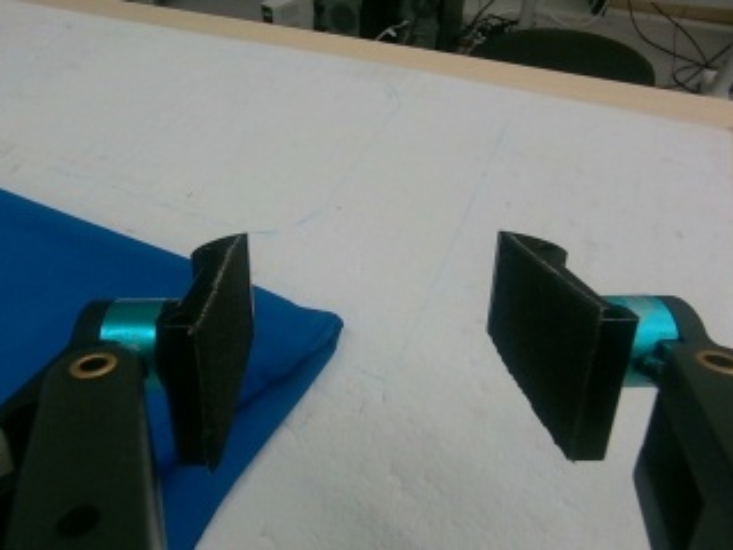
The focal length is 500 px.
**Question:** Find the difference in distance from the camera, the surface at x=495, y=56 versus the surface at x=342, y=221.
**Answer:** 25.6 in

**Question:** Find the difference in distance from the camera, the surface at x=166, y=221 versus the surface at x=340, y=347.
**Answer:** 2.1 in

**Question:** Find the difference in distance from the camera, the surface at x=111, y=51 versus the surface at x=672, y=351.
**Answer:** 13.2 in

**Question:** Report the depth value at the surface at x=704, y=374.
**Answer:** 2.8 in

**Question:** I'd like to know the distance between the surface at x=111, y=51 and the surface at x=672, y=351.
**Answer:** 18.6 in

